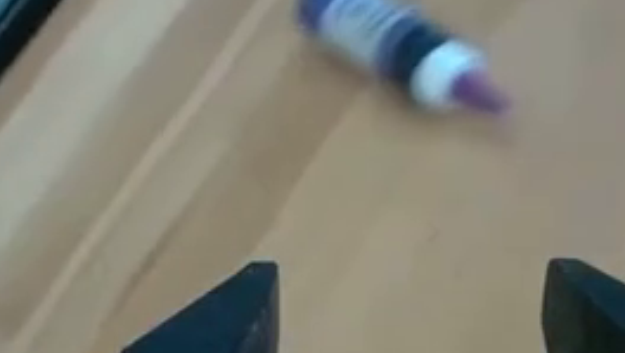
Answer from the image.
Compute the depth of pixel (495,238) in camera coordinates. No need to be exact. Reply in plain English. -> About 32 cm from the camera.
Can you tell how far pixel (427,86) is from the camera? No need to be exact. Reply in plain English. -> That's 33 cm.
Where along the depth axis is pixel (216,164), counting from the camera? No need to be exact. Reply in plain English. -> About 39 cm.
How far would I have to move to get from pixel (8,304) to pixel (216,164) in a straight line? No need to be exact. Reply in plain English. -> Roughly 13 cm.
How far away from the viewer does pixel (95,216) sit? No need to be exact. Reply in plain English. -> Somewhere near 41 cm.
If I'm looking through this camera, how far away is pixel (195,245)? No need to be exact. Reply in plain English. -> 37 cm from the camera.
distance from camera to pixel (8,304)? No need to be exact. Reply in plain English. -> Estimated at 40 cm.
